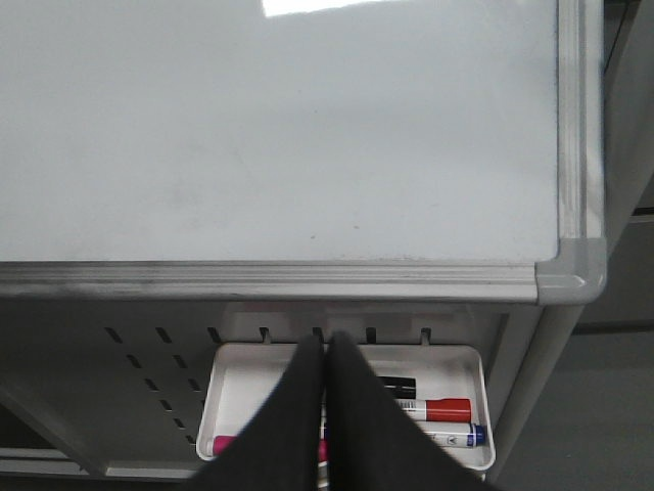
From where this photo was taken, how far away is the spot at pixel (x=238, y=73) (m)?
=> 0.253
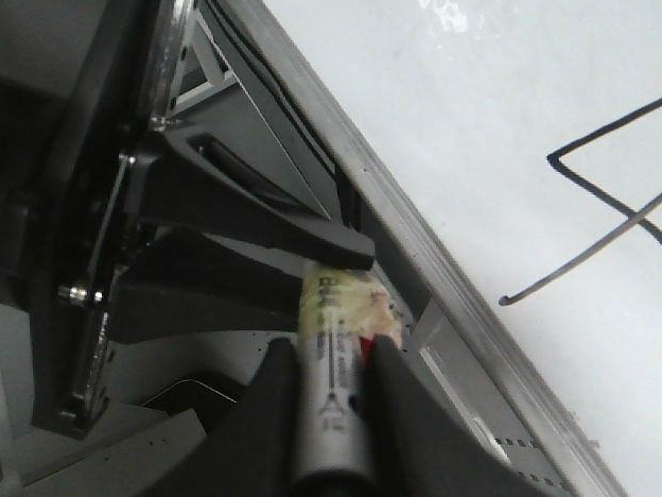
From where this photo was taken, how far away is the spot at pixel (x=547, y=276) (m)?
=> 0.222
